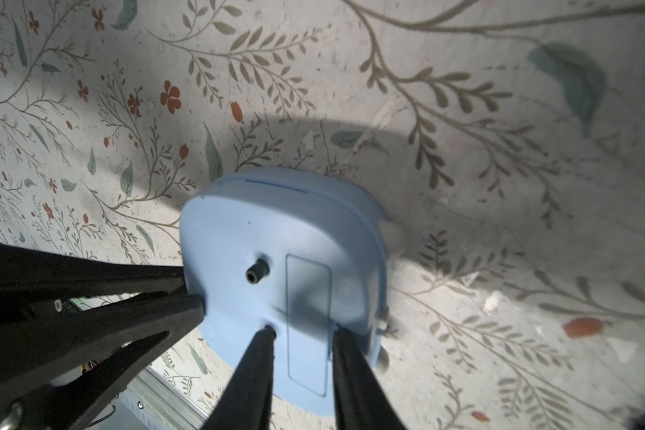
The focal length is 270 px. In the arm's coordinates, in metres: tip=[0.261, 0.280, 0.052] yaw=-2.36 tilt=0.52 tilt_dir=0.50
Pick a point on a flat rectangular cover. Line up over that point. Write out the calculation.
Flat rectangular cover: pixel (308, 309)
Where the gripper would land: (312, 332)
Offset right in the picture ~ -0.001 m
Offset up in the picture ~ 0.010 m
Picture right, in the arm's axes = (cos(yaw), sin(yaw)) = (cos(-2.36), sin(-2.36)) = (-0.710, -0.704)
Picture up, in the arm's axes = (-sin(yaw), cos(yaw)) = (0.704, -0.710)
Move = offset right * picture right + offset up * picture up = -0.001 * (-0.710, -0.704) + 0.010 * (0.704, -0.710) = (0.008, -0.006) m
Goal = tip + move = (0.261, 0.280) + (0.008, -0.006) = (0.269, 0.274) m
Length of the move = sqrt(0.008**2 + (-0.006)**2) = 0.010 m
Lined up before moving (within 0.02 m)? 0.010 < 0.02, so yes
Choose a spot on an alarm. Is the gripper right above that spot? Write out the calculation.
Alarm: pixel (285, 239)
Where the gripper would land: (312, 332)
Offset right in the picture ~ -0.011 m
Offset up in the picture ~ 0.035 m
Picture right, in the arm's axes = (cos(yaw), sin(yaw)) = (cos(-2.36), sin(-2.36)) = (-0.710, -0.704)
Picture up, in the arm's axes = (-sin(yaw), cos(yaw)) = (0.704, -0.710)
Move = offset right * picture right + offset up * picture up = -0.011 * (-0.710, -0.704) + 0.035 * (0.704, -0.710) = (0.032, -0.017) m
Goal = tip + move = (0.261, 0.280) + (0.032, -0.017) = (0.293, 0.263) m
Length of the move = sqrt(0.032**2 + (-0.017)**2) = 0.036 m
Lined up (within 0.02 m)? 0.036 >= 0.02, so no
